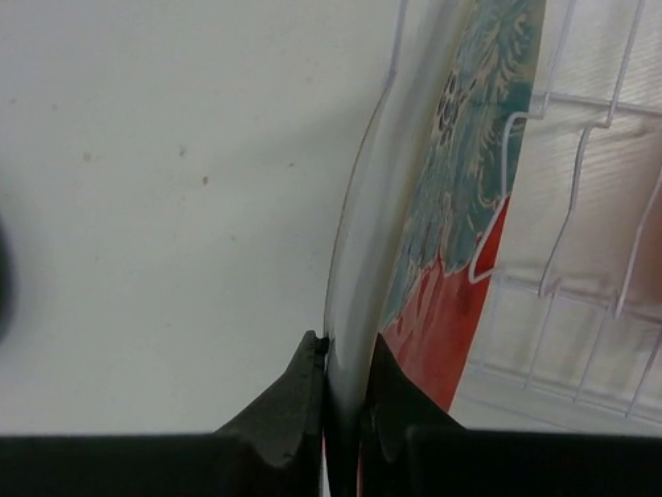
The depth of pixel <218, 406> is 42 cm.
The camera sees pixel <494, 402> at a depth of 35 cm.
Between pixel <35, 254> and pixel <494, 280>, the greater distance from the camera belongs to pixel <35, 254>.
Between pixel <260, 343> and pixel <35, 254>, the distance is 22 cm.
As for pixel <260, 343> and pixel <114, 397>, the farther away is pixel <114, 397>.
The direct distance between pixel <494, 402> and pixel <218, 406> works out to 22 cm.
